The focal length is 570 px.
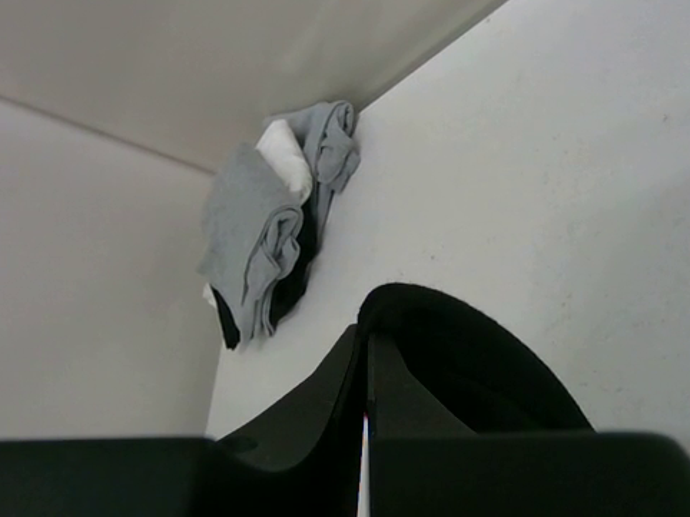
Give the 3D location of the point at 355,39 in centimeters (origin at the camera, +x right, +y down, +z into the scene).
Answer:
(1.1, -21.2, 54.6)

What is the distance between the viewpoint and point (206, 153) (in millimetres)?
854

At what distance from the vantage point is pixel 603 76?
0.33 metres

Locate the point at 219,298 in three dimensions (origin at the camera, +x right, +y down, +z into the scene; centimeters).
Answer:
(-16.0, 5.2, 73.9)

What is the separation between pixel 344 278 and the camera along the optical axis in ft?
1.79

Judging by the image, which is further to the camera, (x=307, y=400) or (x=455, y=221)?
(x=455, y=221)

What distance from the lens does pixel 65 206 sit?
2.641 ft

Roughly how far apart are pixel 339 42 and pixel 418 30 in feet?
0.27

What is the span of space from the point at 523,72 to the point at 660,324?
0.22m

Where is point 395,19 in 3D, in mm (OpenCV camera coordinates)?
(46, -217, 509)

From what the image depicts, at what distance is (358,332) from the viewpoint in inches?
5.44

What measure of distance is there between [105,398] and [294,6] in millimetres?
568

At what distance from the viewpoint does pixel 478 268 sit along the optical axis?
384mm

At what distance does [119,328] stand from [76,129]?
0.29 meters

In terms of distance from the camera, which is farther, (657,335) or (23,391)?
(23,391)

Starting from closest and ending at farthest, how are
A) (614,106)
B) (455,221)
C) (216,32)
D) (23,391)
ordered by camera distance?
(614,106) → (455,221) → (216,32) → (23,391)

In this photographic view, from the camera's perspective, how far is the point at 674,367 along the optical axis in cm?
24.8

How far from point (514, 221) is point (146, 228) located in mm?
638

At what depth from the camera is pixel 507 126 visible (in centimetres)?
39.7

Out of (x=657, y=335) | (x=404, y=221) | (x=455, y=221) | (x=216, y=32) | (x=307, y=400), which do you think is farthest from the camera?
(x=216, y=32)

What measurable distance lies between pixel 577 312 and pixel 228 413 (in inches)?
20.73

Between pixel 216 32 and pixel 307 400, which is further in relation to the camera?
pixel 216 32

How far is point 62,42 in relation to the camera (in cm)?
62.4
